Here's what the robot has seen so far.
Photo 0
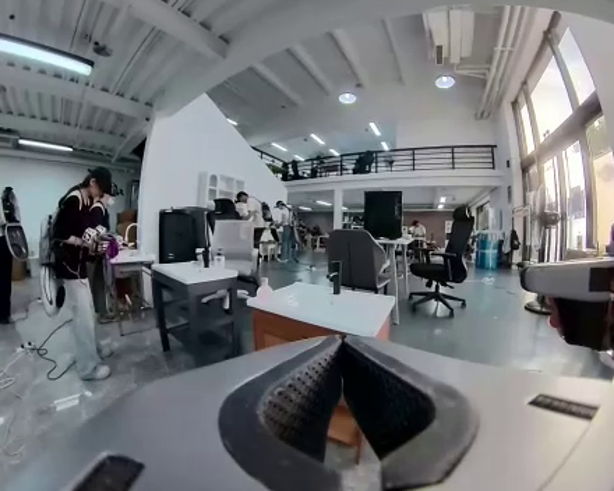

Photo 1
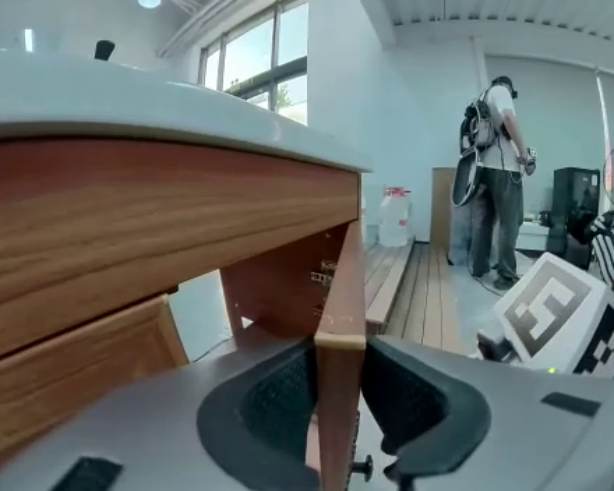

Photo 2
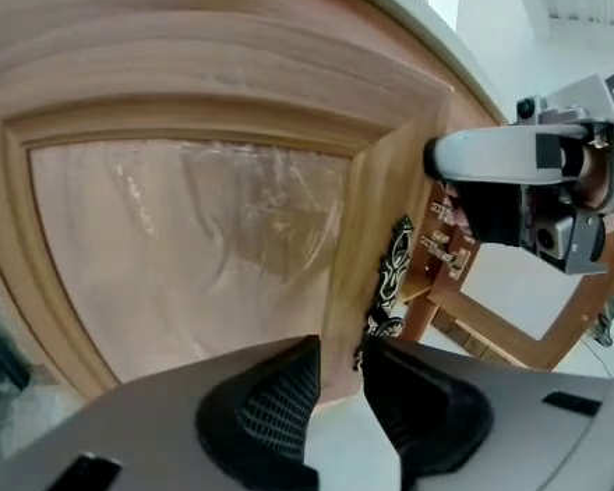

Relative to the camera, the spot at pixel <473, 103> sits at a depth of 18 cm.
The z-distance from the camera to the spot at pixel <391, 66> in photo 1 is 202 cm.
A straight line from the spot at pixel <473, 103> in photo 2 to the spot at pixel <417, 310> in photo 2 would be 42 cm long.
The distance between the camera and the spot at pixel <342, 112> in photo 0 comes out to 679 cm.
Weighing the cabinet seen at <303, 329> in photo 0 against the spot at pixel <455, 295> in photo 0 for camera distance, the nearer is the cabinet seen at <303, 329> in photo 0.
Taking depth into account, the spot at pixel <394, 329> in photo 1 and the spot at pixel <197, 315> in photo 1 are 81 cm apart.
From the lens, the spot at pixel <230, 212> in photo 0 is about 247 cm away.
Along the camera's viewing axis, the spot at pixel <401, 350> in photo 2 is 8 cm out.
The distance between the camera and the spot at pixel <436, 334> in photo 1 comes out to 80 cm.
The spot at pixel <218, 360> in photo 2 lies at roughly 8 cm from the camera.
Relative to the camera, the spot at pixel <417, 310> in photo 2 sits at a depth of 43 cm.
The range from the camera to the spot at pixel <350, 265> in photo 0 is 147 cm.
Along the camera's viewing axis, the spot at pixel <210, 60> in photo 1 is 405 cm out.
